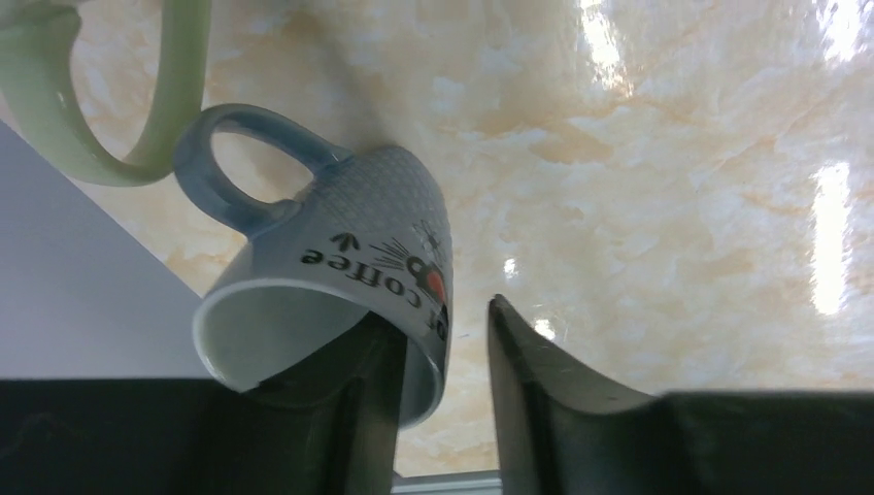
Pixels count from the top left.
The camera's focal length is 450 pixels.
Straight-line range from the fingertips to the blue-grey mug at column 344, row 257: 5.1 centimeters.
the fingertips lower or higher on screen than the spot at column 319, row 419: Higher.
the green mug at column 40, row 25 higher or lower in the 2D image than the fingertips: Higher.
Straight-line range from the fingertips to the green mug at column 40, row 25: 11.6 centimeters.
